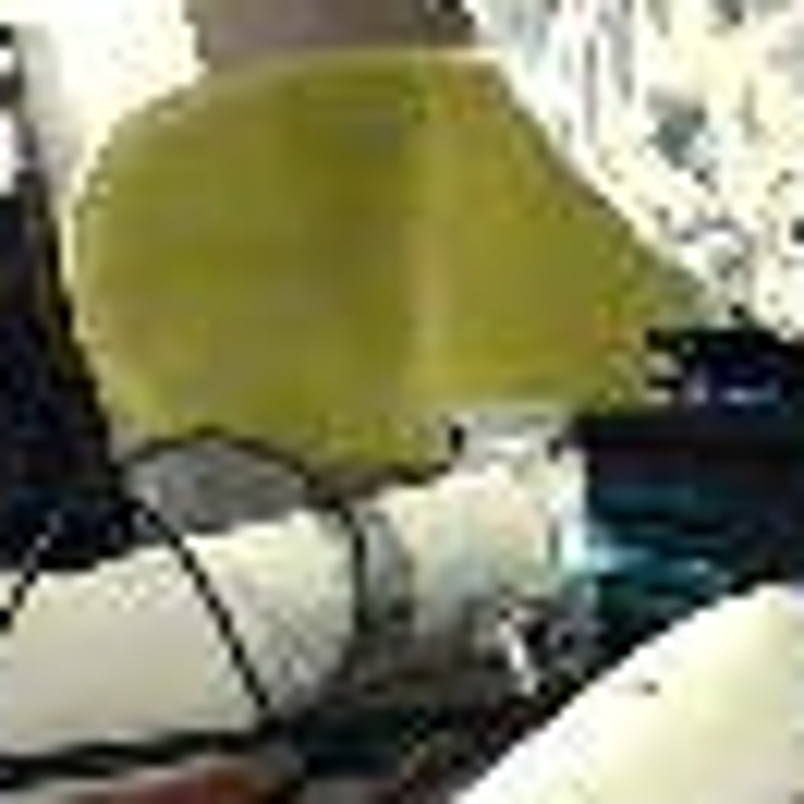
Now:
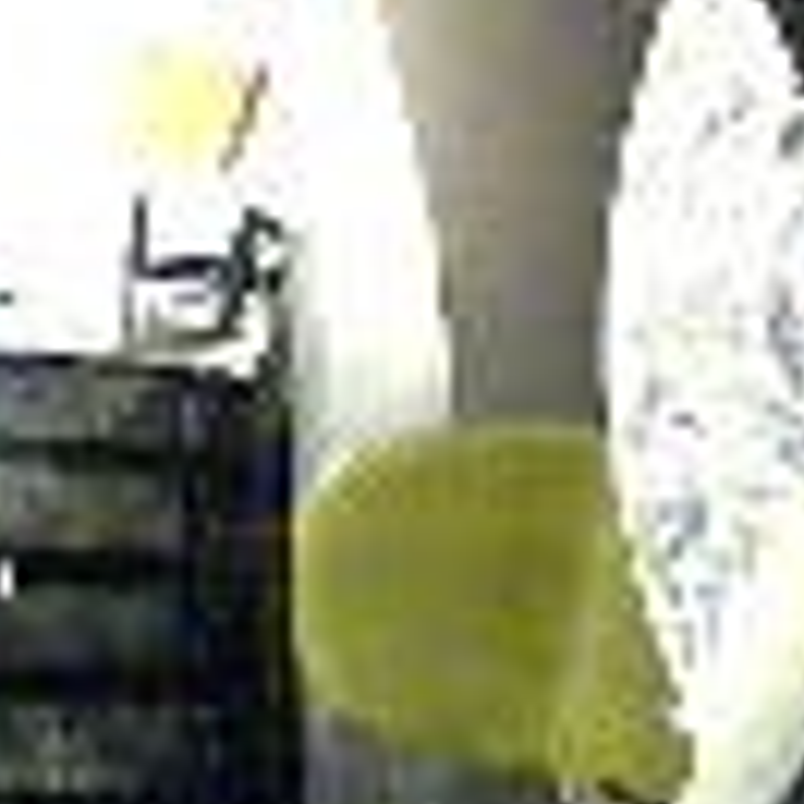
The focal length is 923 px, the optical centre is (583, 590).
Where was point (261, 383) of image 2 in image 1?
[20, 196]
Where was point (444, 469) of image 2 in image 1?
[227, 120]
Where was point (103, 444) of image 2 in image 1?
out of view
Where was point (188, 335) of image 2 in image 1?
out of view
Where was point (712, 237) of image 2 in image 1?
out of view
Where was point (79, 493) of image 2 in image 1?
out of view
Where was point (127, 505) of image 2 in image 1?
out of view
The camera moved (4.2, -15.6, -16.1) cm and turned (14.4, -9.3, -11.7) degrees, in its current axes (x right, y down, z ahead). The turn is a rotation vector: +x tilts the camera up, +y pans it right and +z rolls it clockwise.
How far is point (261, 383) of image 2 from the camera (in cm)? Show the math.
In image 1: (20, 196)
Lens distortion: too large to triangulate
Estimated depth ≈ 438.4 cm
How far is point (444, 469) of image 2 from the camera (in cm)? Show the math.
In image 1: (227, 120)
Lens distortion: too large to triangulate
Estimated depth ≈ 119.7 cm
